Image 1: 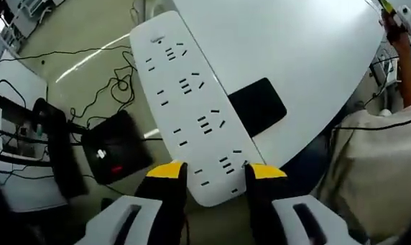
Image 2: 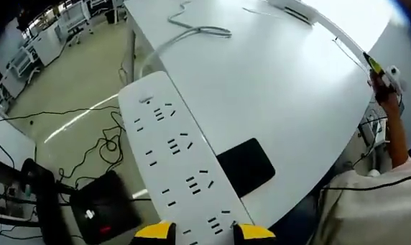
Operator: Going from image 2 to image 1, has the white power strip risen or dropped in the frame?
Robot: Risen.
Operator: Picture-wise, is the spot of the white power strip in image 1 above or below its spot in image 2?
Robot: Above.
